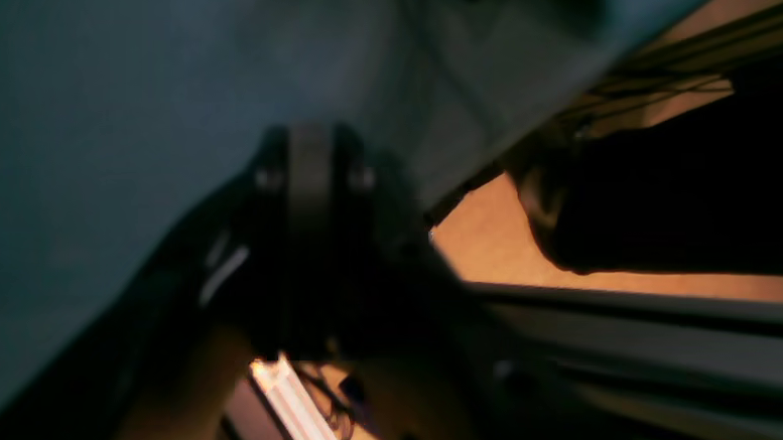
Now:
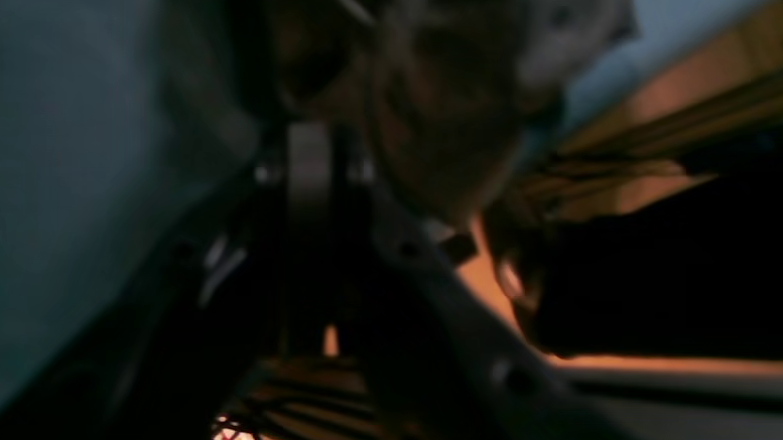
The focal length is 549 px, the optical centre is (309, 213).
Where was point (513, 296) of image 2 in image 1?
[532, 215]
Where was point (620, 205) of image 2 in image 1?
[647, 119]
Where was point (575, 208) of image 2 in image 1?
[603, 126]
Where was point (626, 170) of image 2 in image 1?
[667, 86]
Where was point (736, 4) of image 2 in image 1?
out of view
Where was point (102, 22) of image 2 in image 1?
out of view
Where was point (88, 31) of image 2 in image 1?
out of view
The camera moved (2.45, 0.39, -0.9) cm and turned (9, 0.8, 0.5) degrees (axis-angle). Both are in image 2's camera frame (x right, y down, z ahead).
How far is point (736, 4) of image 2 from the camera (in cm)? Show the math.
In image 1: out of view, so can't triangulate
Depth ~ 41.8 cm
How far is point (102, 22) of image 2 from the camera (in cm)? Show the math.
In image 1: out of view, so can't triangulate
Depth ~ 23.1 cm
